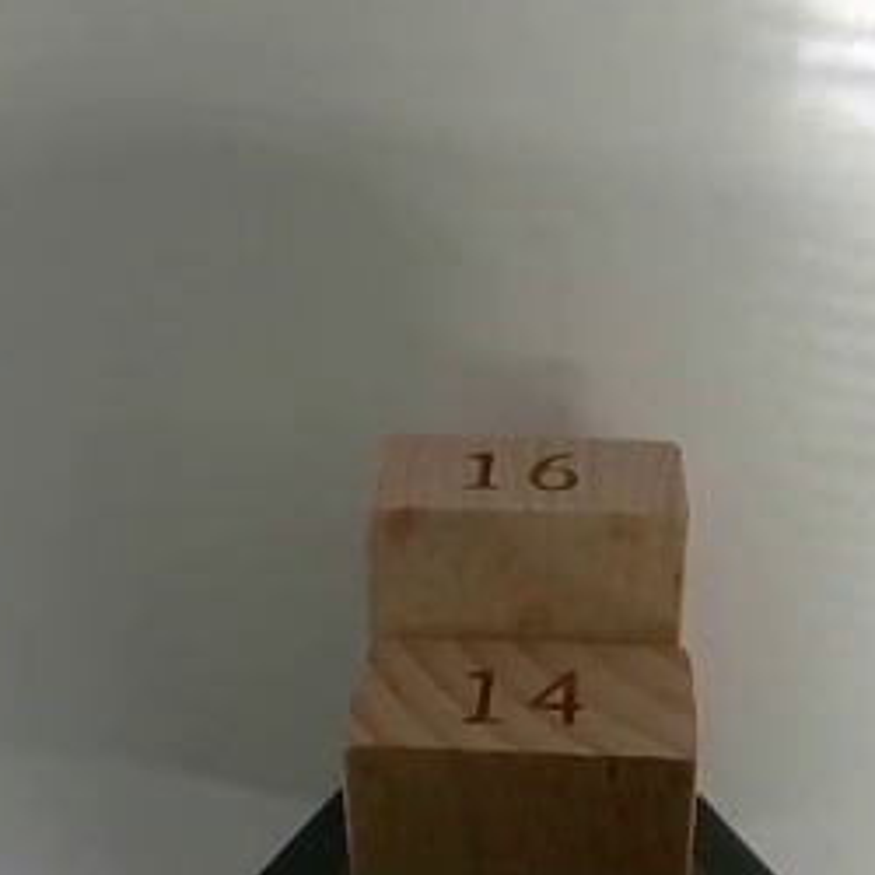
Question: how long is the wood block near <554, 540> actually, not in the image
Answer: It's 2.4 cm long.

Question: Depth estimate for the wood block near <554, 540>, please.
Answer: 10.5 cm from the camera.

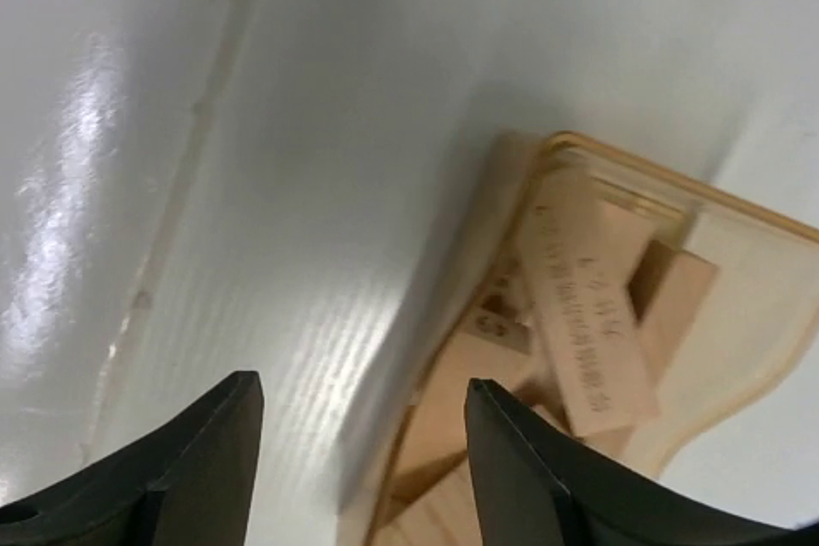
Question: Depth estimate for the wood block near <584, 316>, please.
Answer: 19.0 cm from the camera.

